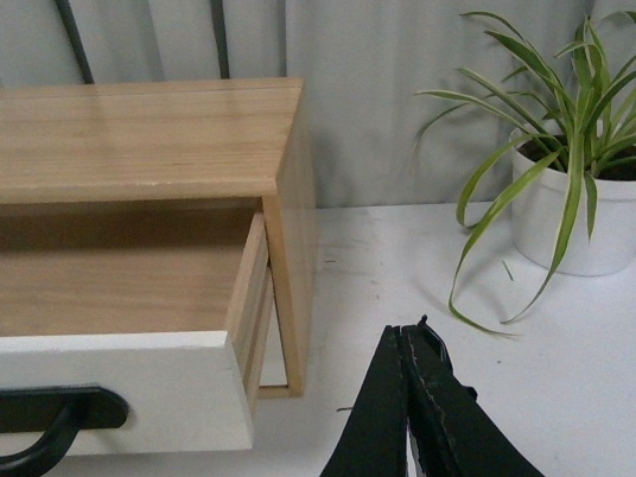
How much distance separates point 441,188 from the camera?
66.7cm

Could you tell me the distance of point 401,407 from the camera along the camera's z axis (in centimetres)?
7.2

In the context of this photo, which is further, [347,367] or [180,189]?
[347,367]

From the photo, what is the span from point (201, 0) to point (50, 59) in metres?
0.20

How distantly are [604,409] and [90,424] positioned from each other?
387 millimetres

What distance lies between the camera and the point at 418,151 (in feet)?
2.07

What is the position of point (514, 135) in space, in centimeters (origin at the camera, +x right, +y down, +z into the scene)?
(23.4, -12.2, 54.8)

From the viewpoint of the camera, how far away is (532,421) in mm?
382

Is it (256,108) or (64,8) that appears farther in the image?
(64,8)

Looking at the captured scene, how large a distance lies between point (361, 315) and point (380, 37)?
32.1cm

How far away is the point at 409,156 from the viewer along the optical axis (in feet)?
2.09

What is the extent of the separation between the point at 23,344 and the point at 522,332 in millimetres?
422

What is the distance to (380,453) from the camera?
0.06 meters

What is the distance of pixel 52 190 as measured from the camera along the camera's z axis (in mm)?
306

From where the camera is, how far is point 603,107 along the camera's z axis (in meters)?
0.46

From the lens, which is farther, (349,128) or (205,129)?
(349,128)

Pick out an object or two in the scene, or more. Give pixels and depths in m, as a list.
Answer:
- drawer [115,394]: 0.217 m

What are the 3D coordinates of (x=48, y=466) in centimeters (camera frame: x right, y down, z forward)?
(-11.2, 9.5, 20.2)
